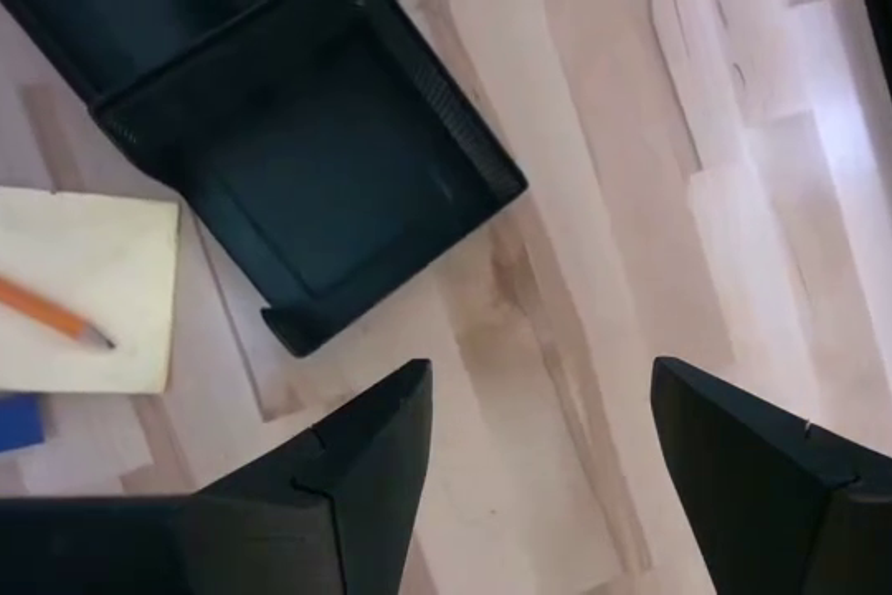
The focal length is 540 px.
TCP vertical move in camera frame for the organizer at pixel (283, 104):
up
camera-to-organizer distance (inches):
9
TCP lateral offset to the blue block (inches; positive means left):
8
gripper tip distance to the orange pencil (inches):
8
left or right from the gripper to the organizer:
left
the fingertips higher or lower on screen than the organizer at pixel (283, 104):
lower
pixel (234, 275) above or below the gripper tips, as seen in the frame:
above
